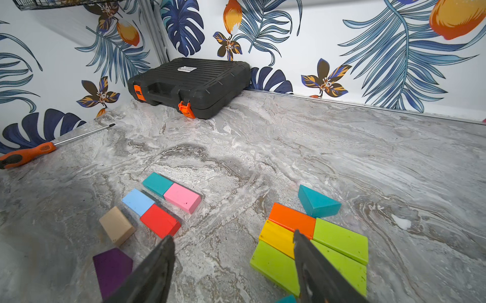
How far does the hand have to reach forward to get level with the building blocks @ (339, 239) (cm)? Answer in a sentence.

Only counting the approach direction, the building blocks @ (339, 239) is forward of the fingertip plane by 8 cm.

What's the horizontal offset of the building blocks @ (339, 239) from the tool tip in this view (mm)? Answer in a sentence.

With respect to the gripper tips, the lateral displacement of the building blocks @ (339, 239) is 132 mm to the right.

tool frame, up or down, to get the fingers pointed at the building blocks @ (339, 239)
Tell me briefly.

You'd move down.

